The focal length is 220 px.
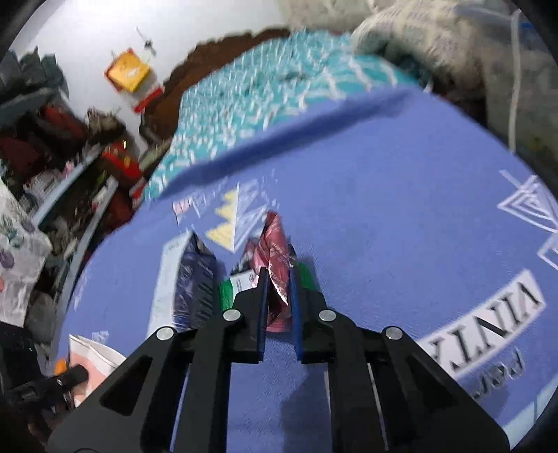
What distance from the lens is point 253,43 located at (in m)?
1.518

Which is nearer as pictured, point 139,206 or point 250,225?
point 250,225

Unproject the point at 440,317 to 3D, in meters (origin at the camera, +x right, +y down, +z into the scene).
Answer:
(0.109, 0.062, 0.103)

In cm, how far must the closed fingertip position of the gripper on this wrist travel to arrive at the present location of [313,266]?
6.1

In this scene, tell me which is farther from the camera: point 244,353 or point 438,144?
point 438,144

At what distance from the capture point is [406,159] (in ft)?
0.699

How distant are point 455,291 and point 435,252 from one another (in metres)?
0.037

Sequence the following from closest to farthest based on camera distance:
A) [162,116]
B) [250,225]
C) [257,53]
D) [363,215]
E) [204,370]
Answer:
[204,370]
[363,215]
[250,225]
[257,53]
[162,116]

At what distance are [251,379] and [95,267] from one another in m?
0.637

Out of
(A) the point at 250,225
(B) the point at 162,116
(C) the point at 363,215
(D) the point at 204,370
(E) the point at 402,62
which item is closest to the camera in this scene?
(D) the point at 204,370

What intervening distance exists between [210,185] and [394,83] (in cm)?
49.7

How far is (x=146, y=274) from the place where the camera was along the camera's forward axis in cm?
29.9

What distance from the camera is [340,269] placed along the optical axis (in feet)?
0.549

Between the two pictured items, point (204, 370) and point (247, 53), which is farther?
point (247, 53)

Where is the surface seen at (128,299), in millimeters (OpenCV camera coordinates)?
(-248, 125, 277)

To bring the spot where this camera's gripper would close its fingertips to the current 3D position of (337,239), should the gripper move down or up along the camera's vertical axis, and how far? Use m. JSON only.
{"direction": "up", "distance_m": 0.023}

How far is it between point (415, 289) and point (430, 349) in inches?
1.82

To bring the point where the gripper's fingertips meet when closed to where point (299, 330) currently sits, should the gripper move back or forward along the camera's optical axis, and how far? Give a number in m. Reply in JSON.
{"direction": "back", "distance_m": 0.056}

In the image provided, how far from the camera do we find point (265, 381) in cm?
12.8

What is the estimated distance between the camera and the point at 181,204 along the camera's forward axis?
41.6cm

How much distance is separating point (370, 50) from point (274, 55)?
136.3 centimetres

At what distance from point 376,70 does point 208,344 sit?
636mm

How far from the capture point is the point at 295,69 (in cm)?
80.9

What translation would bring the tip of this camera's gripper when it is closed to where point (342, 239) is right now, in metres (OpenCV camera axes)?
(0.056, -0.023, 0.058)

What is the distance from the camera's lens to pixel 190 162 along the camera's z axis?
0.539 m

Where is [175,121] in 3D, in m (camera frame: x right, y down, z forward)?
(-1.011, -1.008, 1.759)

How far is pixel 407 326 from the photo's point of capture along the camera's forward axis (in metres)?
0.112
